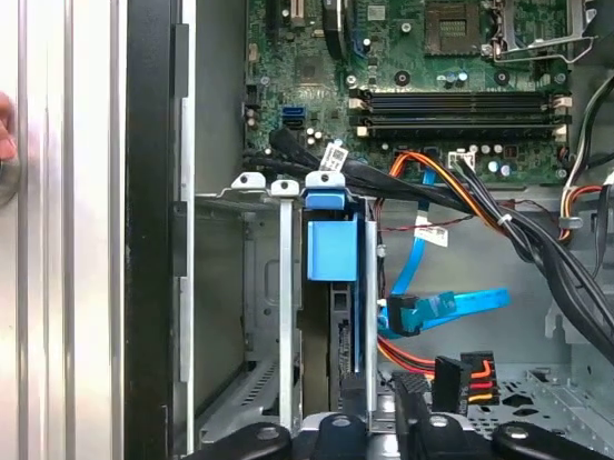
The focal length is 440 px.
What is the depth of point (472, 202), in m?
0.277
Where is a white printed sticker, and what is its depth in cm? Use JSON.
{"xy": [335, 155], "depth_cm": 26.2}
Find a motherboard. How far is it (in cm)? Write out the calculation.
Position in the image: (376, 49)
Edges: (248, 68), (567, 68)
Span in the image = 567 - 248 = 319 px
Physical span ~ 24.1 cm
Distance from the camera = focal length * physical span / span in the image = 440 * 24.1 / 319 = 33.2 cm
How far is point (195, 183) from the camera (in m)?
0.190
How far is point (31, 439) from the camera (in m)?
0.361
